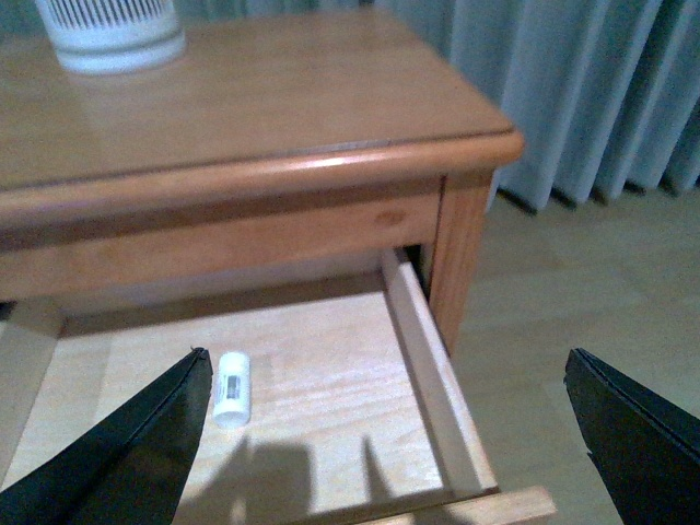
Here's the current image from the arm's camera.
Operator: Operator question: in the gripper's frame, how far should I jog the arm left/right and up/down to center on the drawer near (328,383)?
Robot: left 0.028 meters; down 0.210 meters
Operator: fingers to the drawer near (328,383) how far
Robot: 0.294 meters
